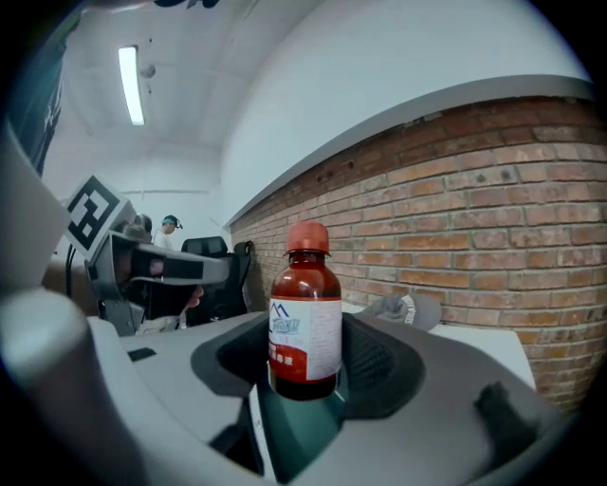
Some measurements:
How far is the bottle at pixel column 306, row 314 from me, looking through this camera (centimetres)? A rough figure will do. 7 centimetres.
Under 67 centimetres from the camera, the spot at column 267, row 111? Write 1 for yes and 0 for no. 0
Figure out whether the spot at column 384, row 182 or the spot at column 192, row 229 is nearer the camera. The spot at column 384, row 182.
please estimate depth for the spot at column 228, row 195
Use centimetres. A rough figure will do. 190 centimetres.
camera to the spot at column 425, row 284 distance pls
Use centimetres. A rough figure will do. 38 centimetres.
